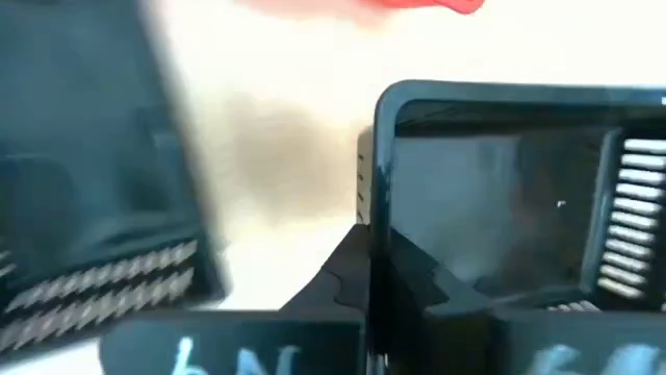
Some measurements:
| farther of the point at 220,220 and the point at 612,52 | point at 612,52 |
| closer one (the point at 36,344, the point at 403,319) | point at 403,319 |
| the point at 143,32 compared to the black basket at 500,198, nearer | point at 143,32 |
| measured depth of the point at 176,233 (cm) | 17.8 |
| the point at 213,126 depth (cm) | 17.2 |
